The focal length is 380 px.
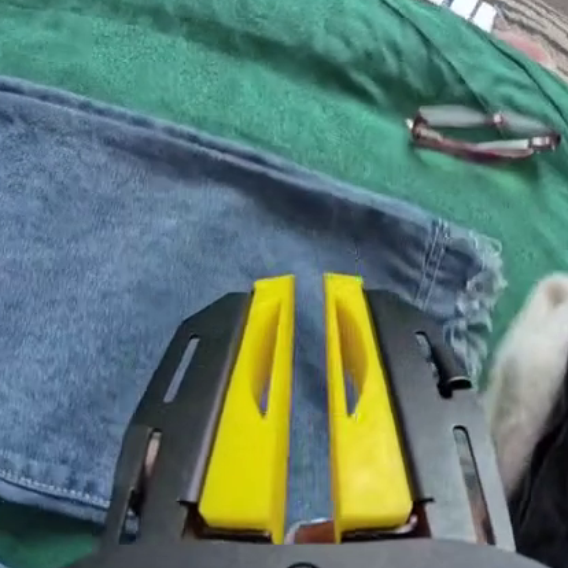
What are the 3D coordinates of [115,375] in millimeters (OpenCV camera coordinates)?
(-98, 52, 209)

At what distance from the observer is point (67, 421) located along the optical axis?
194 mm

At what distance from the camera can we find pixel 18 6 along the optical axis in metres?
0.289

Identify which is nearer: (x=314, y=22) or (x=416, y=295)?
(x=416, y=295)

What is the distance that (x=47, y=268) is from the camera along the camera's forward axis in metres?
0.216

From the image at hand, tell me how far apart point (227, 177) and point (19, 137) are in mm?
159

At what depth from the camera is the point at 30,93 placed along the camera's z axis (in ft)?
0.788

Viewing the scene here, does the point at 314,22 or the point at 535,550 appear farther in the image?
the point at 314,22

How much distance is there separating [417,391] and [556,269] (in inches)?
11.05

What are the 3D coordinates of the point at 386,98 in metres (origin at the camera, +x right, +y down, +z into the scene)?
(0.087, -0.164, 0.309)

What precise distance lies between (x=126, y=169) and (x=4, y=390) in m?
0.158

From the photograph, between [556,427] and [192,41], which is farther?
[192,41]

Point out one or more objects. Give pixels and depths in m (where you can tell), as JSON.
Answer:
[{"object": "green blanket-covered bed", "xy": [200, 21], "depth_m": 0.298}, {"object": "wire-rimmed glasses", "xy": [483, 131]}]

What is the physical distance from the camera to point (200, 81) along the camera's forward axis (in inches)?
11.19

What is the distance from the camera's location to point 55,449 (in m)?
0.187

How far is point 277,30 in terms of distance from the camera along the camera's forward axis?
0.304m

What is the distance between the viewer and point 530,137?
0.308m
